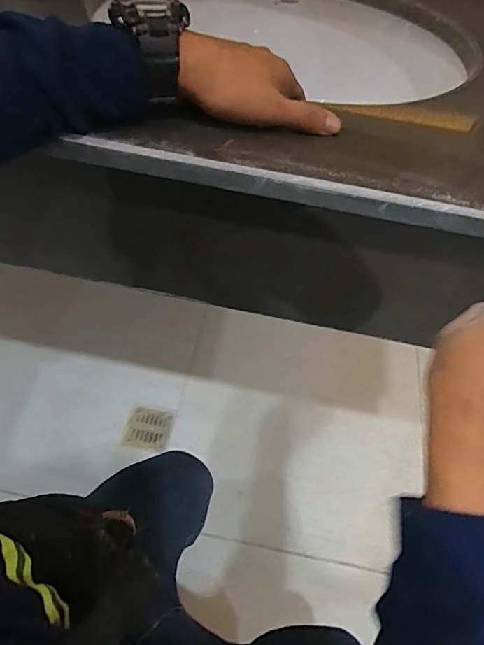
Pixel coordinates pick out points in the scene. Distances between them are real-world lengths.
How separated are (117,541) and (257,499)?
1.882ft

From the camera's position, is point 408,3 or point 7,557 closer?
point 7,557

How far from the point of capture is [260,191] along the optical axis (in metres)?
0.342

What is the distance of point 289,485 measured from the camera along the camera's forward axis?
1.001 meters

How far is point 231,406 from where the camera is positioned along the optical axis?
1104 mm

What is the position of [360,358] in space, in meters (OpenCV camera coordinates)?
(0.305, 0.093, 1.135)

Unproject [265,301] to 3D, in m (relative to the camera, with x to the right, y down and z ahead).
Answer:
(0.026, -0.023, 0.488)

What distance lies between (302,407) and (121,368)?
0.475 meters

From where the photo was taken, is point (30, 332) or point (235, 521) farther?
point (30, 332)

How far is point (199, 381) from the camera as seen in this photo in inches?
44.41

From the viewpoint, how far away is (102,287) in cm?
120.9

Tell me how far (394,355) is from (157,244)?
2.772 feet

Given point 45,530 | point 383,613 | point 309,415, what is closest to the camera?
point 383,613

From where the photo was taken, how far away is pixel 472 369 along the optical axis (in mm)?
302

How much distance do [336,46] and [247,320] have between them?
676 millimetres

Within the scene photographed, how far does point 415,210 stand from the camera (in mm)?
332

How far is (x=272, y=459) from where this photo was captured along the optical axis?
1.035 metres

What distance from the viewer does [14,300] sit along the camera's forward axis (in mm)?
1202

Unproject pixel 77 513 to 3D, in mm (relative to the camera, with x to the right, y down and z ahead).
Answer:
(-181, 211, 486)

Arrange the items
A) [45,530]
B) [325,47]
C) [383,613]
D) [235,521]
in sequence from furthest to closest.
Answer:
1. [235,521]
2. [325,47]
3. [45,530]
4. [383,613]

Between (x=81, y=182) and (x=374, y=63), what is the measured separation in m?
0.509

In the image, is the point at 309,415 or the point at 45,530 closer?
the point at 45,530

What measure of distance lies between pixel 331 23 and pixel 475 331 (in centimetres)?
54.8
